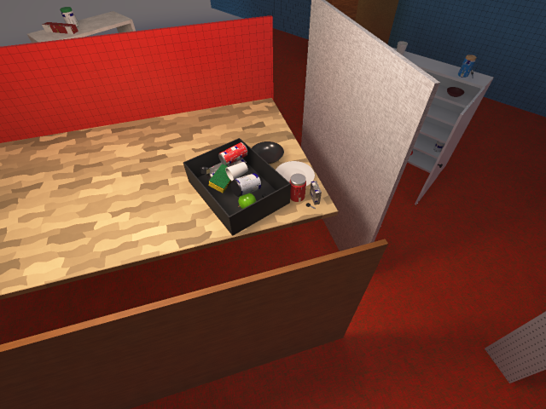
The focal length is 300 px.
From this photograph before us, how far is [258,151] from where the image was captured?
5.198 feet

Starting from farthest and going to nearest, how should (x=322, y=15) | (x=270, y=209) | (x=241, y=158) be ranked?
(x=322, y=15), (x=241, y=158), (x=270, y=209)

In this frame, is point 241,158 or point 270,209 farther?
point 241,158

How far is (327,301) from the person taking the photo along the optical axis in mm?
1215

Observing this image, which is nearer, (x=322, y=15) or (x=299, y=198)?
(x=299, y=198)

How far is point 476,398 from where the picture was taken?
149.8 cm

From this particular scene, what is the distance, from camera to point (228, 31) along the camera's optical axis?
1605mm

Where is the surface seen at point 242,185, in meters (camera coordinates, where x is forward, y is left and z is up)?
(1.224, 0.122, 0.077)

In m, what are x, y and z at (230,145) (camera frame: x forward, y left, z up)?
(1.469, 0.204, 0.287)

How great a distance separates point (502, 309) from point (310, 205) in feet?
4.63

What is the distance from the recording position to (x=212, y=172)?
1391 millimetres

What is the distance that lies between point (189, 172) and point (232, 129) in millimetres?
499

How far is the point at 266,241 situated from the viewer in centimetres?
213.2

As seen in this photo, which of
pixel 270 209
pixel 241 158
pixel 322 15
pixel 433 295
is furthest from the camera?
pixel 433 295

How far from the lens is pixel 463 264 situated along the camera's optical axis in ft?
6.54

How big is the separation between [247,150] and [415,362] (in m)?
1.41

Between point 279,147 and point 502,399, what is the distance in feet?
5.47

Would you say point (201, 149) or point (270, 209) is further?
point (201, 149)

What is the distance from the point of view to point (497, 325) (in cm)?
173.2

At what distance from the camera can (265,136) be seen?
1.68m

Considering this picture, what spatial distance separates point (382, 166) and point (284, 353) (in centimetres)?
105.6

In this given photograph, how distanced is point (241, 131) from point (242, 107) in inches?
9.91

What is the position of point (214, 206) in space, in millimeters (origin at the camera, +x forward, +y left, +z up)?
(1258, 242, -9)
